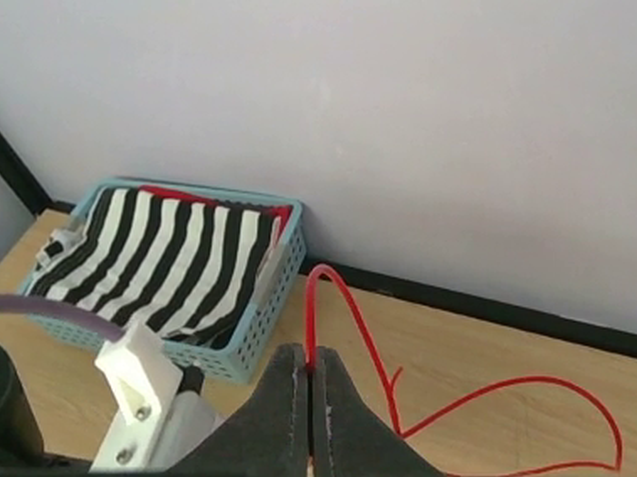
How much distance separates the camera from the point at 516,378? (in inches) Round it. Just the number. 25
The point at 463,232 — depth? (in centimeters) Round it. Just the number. 66
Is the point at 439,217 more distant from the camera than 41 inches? no
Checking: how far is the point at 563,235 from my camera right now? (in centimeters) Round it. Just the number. 60
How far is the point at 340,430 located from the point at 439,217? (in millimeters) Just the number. 581
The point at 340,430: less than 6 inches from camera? yes
